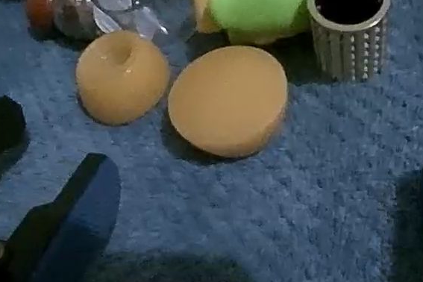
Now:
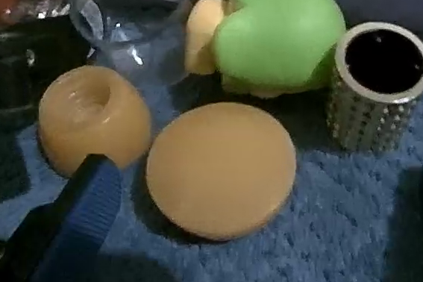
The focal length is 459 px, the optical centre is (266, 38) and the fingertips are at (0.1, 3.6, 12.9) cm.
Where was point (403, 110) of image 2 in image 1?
[376, 39]
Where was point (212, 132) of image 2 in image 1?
[218, 72]
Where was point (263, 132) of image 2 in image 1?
[260, 67]
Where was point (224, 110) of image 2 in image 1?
[228, 53]
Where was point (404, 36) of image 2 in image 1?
out of view
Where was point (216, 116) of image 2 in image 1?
[222, 58]
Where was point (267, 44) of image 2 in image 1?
out of view
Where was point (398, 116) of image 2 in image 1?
[377, 47]
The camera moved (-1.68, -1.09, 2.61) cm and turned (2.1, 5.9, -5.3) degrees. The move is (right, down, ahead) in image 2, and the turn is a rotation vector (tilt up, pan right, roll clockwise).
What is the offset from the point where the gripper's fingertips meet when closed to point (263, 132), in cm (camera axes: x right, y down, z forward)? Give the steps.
Same point in image 1: (260, 67)
Lens distortion: small
Without the rotation = (260, 67) rotated by (-2.1, -5.9, 5.3) degrees = (209, 81)
Disparity in x = 209 - 263 = -54 px
Pixels from centre = 209 - 266 = -57 px
Depth = (focal length × move right - pixels from centre × move ahead) / disparity = (459 × (-1.68) - (-57) × 2.61) / (-54) = (-771.12 - (-148.77)) / (-54) = -622.35 / (-54) = 11.5 cm
Right of the camera = (x - centre x) × depth / focal length = (263 - 266) × 11.5 / 459 = -0.1 cm
Down from the camera = (y - centre y) × depth / focal length = (132 - 38) × 11.5 / 459 = 2.4 cm
From the fingertips = (right, down, depth) - fingertips = (-0.1, 2.4, 11.5) - (0.1, 3.6, 12.9) = (-0.2, -1.2, -1.4) cm
Between the fingers? maybe
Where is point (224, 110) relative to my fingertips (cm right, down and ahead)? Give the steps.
Same point in image 1: (228, 53)
Lens distortion: small
Without the rotation = (228, 53) rotated by (-2.1, -5.9, 5.3) degrees = (178, 64)
Disparity in x = 178 - 224 = -46 px
Pixels from centre = 178 - 266 = -88 px
Depth = (focal length × move right - pixels from centre × move ahead) / disparity = (459 × (-1.68) - (-88) × 2.61) / (-46) = (-771.12 - (-229.68)) / (-46) = -541.44 / (-46) = 11.8 cm
Right of the camera = (x - centre x) × depth / focal length = (224 - 266) × 11.8 / 459 = -1.1 cm
Down from the camera = (y - centre y) × depth / focal length = (110 - 38) × 11.8 / 459 = 1.9 cm
From the fingertips = (right, down, depth) - fingertips = (-1.1, 1.9, 11.8) - (0.1, 3.6, 12.9) = (-1.2, -1.7, -1.1) cm
Between the fingers? no
